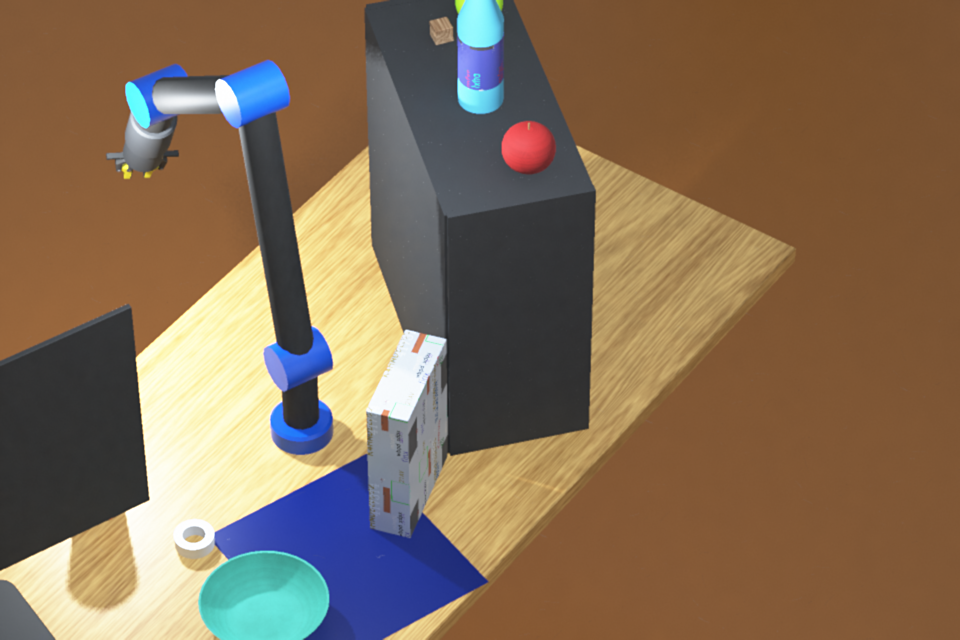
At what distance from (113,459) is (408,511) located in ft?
1.38

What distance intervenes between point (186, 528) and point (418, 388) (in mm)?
381

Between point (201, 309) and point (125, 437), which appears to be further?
point (201, 309)

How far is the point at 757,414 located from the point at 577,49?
951 millimetres

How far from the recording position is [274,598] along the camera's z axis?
4779 millimetres

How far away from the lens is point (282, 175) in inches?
185.50

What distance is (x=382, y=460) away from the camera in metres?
4.77

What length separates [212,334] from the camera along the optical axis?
5135 millimetres

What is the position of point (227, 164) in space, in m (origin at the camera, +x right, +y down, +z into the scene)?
(-0.440, -0.271, 6.321)

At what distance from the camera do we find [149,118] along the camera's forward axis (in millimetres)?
4892

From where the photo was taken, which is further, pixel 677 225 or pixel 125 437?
pixel 677 225

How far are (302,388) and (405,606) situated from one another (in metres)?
0.34

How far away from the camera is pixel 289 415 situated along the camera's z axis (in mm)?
4941

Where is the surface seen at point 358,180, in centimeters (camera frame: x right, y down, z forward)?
(-18.0, -20.6, 536.3)

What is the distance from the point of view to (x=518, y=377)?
4894 millimetres

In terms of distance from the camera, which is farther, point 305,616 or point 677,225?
point 677,225

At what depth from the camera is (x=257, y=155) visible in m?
4.68
